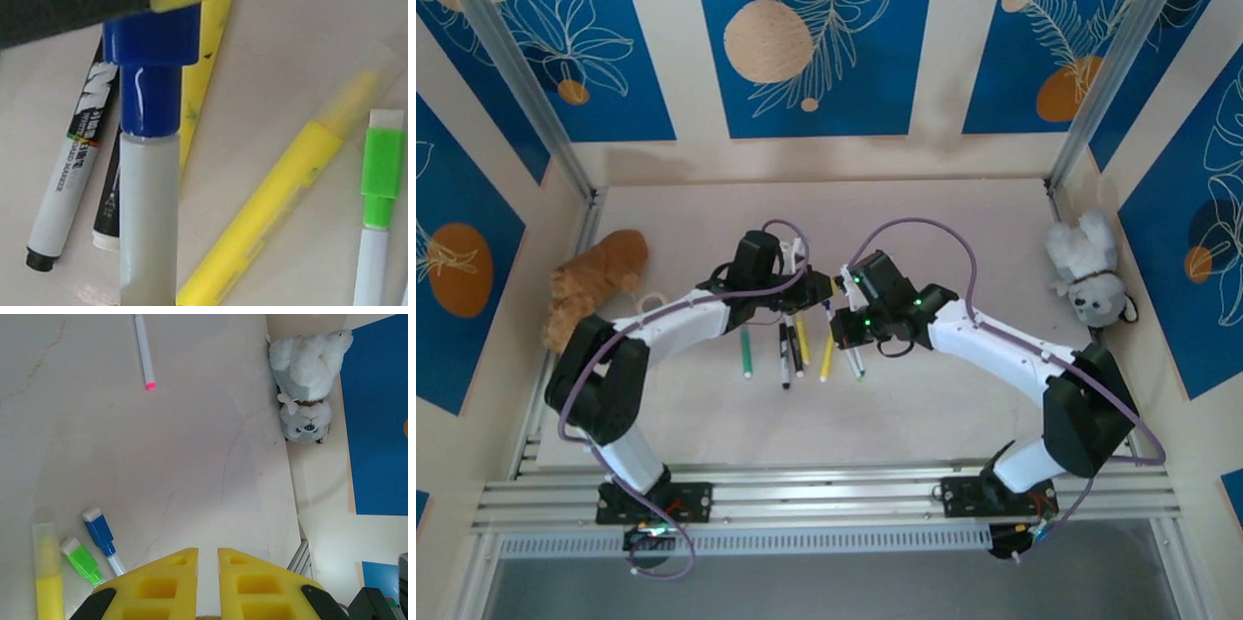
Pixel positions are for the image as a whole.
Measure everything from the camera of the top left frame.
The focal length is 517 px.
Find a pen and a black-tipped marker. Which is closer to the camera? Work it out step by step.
Pen: at (150, 221), depth ≈ 8.0 cm
Black-tipped marker: at (71, 168), depth ≈ 23.1 cm
Compare the depths: 8.0 < 23.1
Closer: pen
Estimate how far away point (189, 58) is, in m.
0.072
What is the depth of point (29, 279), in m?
0.255
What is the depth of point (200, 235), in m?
0.219
